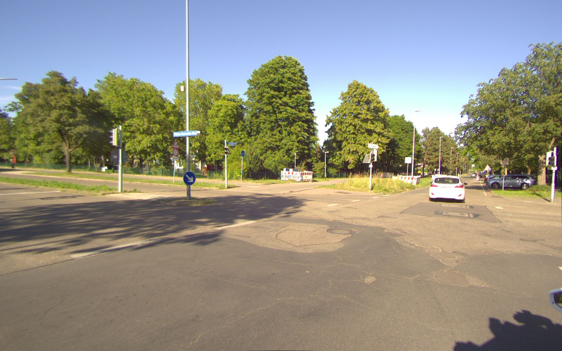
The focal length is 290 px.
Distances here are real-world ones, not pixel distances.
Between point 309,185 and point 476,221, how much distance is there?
1443cm

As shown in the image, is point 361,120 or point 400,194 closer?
point 400,194

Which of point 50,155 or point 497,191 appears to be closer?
point 497,191

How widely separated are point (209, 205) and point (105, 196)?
5.27 meters

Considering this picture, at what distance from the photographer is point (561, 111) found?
22.7m

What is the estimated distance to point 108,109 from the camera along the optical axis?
35498 mm

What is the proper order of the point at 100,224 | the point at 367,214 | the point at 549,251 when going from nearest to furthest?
the point at 549,251
the point at 100,224
the point at 367,214

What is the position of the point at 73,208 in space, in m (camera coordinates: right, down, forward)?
(-6.62, 0.93, 9.07)

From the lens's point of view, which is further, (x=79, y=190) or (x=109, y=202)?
(x=79, y=190)

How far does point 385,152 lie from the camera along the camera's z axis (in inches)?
2606

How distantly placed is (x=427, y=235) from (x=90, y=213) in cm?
892

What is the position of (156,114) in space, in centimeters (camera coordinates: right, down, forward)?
(-1536, -739, 3498)

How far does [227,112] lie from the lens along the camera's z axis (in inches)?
1661

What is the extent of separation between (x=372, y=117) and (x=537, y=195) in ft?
122

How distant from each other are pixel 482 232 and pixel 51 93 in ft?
132

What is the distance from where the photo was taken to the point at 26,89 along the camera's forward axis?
32.4m

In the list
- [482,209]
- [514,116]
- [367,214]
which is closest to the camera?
[367,214]

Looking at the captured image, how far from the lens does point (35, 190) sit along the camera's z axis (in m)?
13.7

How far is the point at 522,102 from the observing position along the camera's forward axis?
22.1 m

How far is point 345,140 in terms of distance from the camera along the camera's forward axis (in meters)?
54.0

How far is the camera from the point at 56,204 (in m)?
9.69

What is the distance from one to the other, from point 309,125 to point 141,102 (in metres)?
23.2

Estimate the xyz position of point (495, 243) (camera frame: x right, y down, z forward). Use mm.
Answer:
(4536, 1354, 6167)
